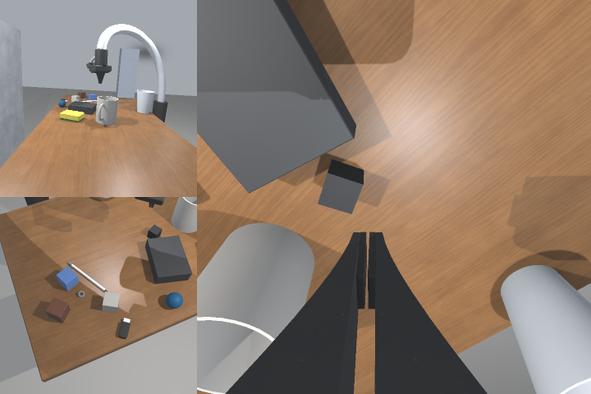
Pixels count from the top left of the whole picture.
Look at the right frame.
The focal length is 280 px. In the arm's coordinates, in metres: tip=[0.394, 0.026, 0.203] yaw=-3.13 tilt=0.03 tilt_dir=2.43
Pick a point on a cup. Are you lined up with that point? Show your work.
Cup: pixel (567, 337)
Going straight down, the gripper lands at: (368, 131)
Gap right in the picture ~ 0.150 m
Gap up in the picture ~ -0.137 m
Picture right, in the arm's axes = (cos(yaw), sin(yaw)) = (cos(-3.13), sin(-3.13)) = (-1.000, -0.012)
Picture up, in the arm's axes = (-sin(yaw), cos(yaw)) = (0.012, -1.000)
Move = gap right * picture right + gap up * picture up = 0.150 * (-1.000, -0.012) + (-0.137) * (0.012, -1.000) = (-0.152, 0.135) m
Target = tip + move = (0.394, 0.026) + (-0.152, 0.135) = (0.242, 0.161) m
Distance to move = sqrt((-0.152)**2 + 0.135**2) = 0.203 m
Lined up (within 0.02 m)? 0.203 >= 0.02, so no
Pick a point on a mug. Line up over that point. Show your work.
Mug: pixel (239, 293)
Going straight down, the gripper lands at: (368, 131)
Gap right in the picture ~ -0.087 m
Gap up in the picture ~ -0.086 m
Picture right, in the arm's axes = (cos(yaw), sin(yaw)) = (cos(-3.13), sin(-3.13)) = (-1.000, -0.012)
Picture up, in the arm's axes = (-sin(yaw), cos(yaw)) = (0.012, -1.000)
Move = gap right * picture right + gap up * picture up = -0.087 * (-1.000, -0.012) + (-0.086) * (0.012, -1.000) = (0.086, 0.087) m
Target = tip + move = (0.394, 0.026) + (0.086, 0.087) = (0.480, 0.113) m
Distance to move = sqrt(0.086**2 + 0.087**2) = 0.122 m
Lined up before moving (within 0.02 m)? 0.122 >= 0.02, so no
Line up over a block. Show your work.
Block: pixel (342, 187)
Going straight down, the gripper lands at: (368, 131)
Gap right in the picture ~ -0.020 m
Gap up in the picture ~ -0.035 m
Picture right, in the arm's axes = (cos(yaw), sin(yaw)) = (cos(-3.13), sin(-3.13)) = (-1.000, -0.012)
Picture up, in the arm's axes = (-sin(yaw), cos(yaw)) = (0.012, -1.000)
Move = gap right * picture right + gap up * picture up = -0.020 * (-1.000, -0.012) + (-0.035) * (0.012, -1.000) = (0.020, 0.035) m
Target = tip + move = (0.394, 0.026) + (0.020, 0.035) = (0.414, 0.061) m
Distance to move = sqrt(0.020**2 + 0.035**2) = 0.040 m
Lined up before moving (within 0.02 m)? 0.040 >= 0.02, so no
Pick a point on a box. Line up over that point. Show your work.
Box: pixel (240, 80)
Going straight down, the gripper lands at: (368, 131)
Gap right in the picture ~ -0.076 m
Gap up in the picture ~ 0.040 m
Picture right, in the arm's axes = (cos(yaw), sin(yaw)) = (cos(-3.13), sin(-3.13)) = (-1.000, -0.012)
Picture up, in the arm's axes = (-sin(yaw), cos(yaw)) = (0.012, -1.000)
Move = gap right * picture right + gap up * picture up = -0.076 * (-1.000, -0.012) + 0.040 * (0.012, -1.000) = (0.076, -0.039) m
Target = tip + move = (0.394, 0.026) + (0.076, -0.039) = (0.470, -0.013) m
Distance to move = sqrt(0.076**2 + (-0.039)**2) = 0.085 m
Lined up before moving (within 0.02 m)? 0.085 >= 0.02, so no
